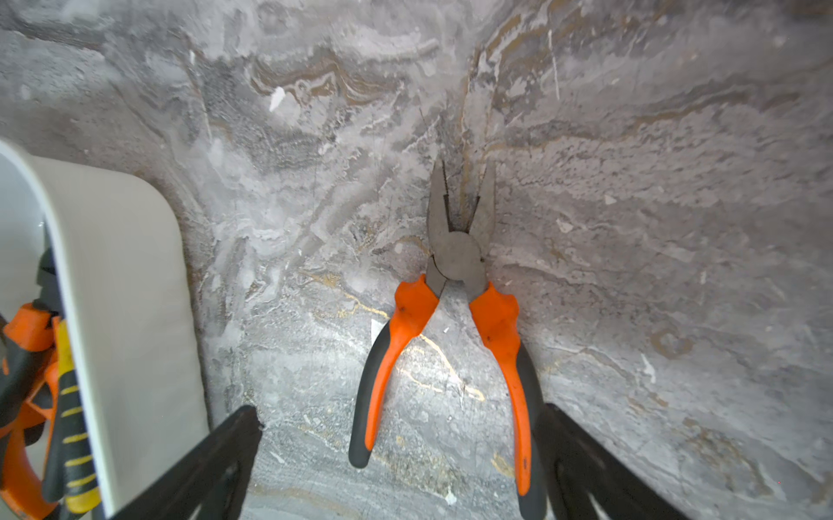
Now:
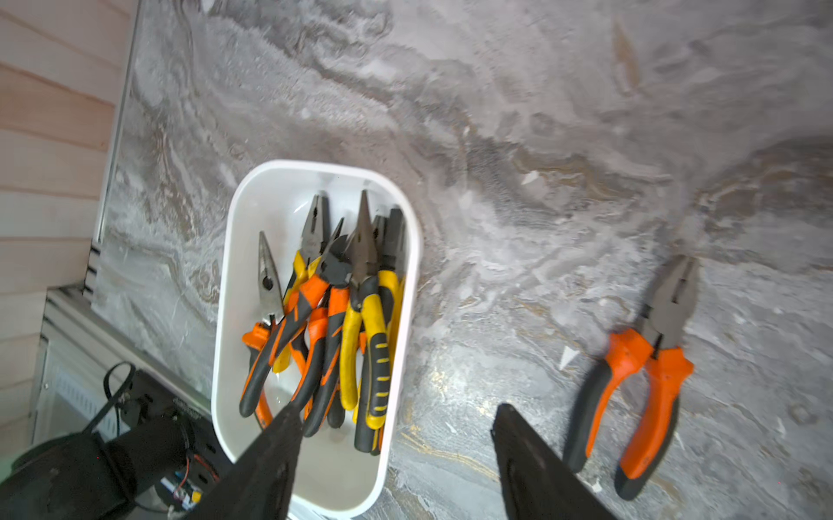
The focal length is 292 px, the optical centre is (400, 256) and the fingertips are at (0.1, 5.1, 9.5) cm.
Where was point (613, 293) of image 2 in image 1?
[407, 231]
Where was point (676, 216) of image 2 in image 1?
[455, 99]
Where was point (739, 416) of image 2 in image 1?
[594, 364]
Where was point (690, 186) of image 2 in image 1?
[463, 47]
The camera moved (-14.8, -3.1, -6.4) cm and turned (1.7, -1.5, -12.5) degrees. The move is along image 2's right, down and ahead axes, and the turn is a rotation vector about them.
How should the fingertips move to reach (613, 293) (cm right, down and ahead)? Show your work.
Match in image 1: (407, 231)
Lens distortion: small
Corrected for the turn = (407, 231) rotated by (-1.7, 1.5, 12.5) degrees = (419, 243)
Parallax in x = 419 - 613 = -194 px
Pixels from centre = 419 - 400 = 19 px
Depth = (focal length · move right - pixels from centre · move ahead) / parallax = (292 · (-14.8) - 19 · (-6.4)) / (-194) = (-4321.6 - (-121.6)) / (-194) = -4200 / (-194) = 21.6 cm
Right of the camera ≈ 15.8 cm
Down from the camera ≈ 2.5 cm
Offset = (right, down, depth) - fingertips = (15.8, 2.5, 21.6) - (0.1, 5.1, 9.5) = (15.7, -2.6, 12.1) cm
Is that point where the fingertips would close? no
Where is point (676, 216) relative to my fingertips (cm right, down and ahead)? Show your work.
Match in image 1: (455, 99)
Lens distortion: small
Corrected for the turn = (455, 99) rotated by (-1.7, 1.5, 12.5) degrees = (494, 125)
Parallax in x = 494 - 676 = -182 px
Pixels from centre = 494 - 400 = 94 px
Depth = (focal length · move right - pixels from centre · move ahead) / parallax = (292 · (-14.8) - 94 · (-6.4)) / (-182) = (-4321.6 - (-601.6)) / (-182) = -3720 / (-182) = 20.4 cm
Right of the camera ≈ 19.4 cm
Down from the camera ≈ -2.6 cm
Offset = (right, down, depth) - fingertips = (19.4, -2.6, 20.4) - (0.1, 5.1, 9.5) = (19.3, -7.7, 10.9) cm
Is that point where the fingertips would close? no
